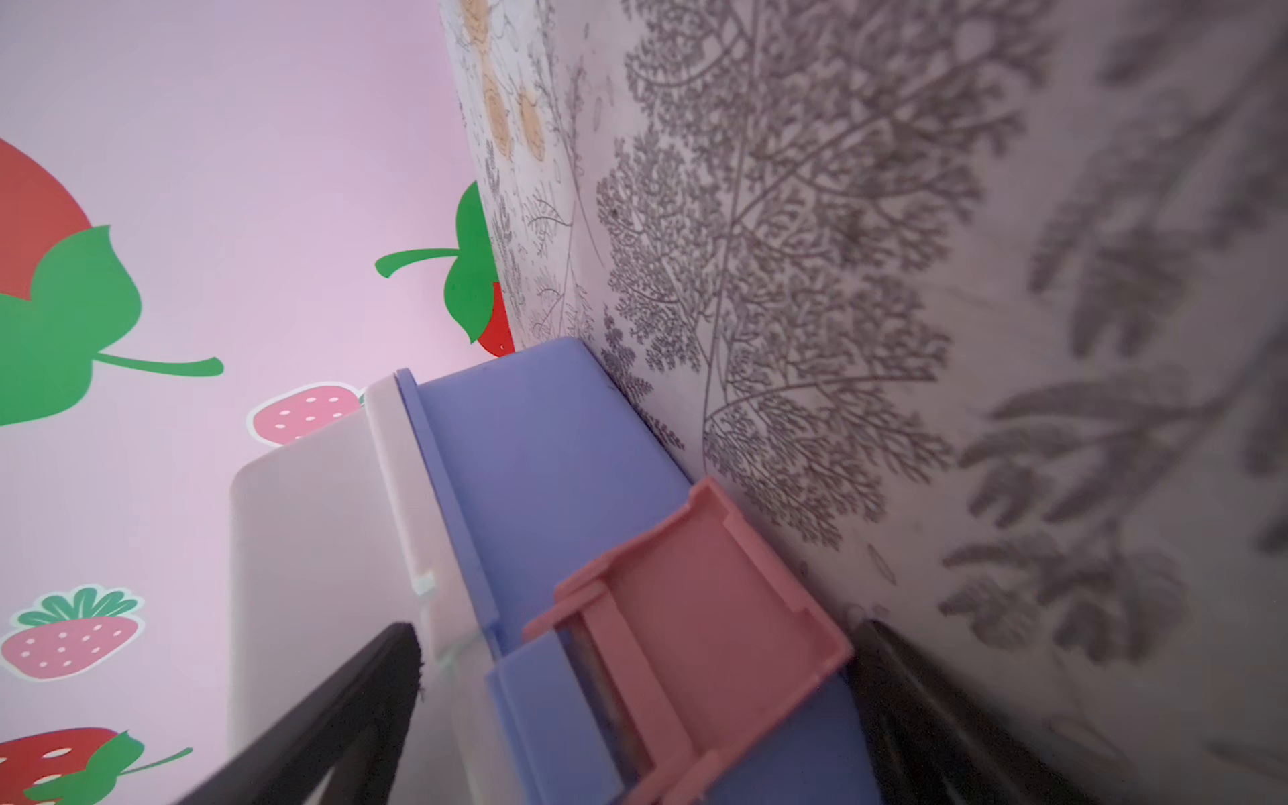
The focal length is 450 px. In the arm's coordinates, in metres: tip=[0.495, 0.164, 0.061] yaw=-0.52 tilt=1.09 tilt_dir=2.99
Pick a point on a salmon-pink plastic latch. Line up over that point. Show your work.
Salmon-pink plastic latch: at (718, 644)
Going straight down, the gripper lands at: (633, 650)
Offset right in the picture ≈ 0.007 m
Offset up in the picture ≈ -0.003 m
Picture right, in the arm's axes = (cos(yaw), sin(yaw)) = (cos(-0.52), sin(-0.52)) = (0.868, -0.497)
Picture up, in the arm's axes = (-sin(yaw), cos(yaw)) = (0.497, 0.868)
Move = offset right × picture right + offset up × picture up = 0.007 × (0.868, -0.497) + (-0.003) × (0.497, 0.868) = (0.005, -0.006) m
New position = tip + move = (0.495, 0.164) + (0.005, -0.006) = (0.500, 0.158) m
Length of the move = √(0.005² + (-0.006)²) = 0.008 m
Lined up before moving (within 0.02 m)? 0.008 < 0.02, so yes
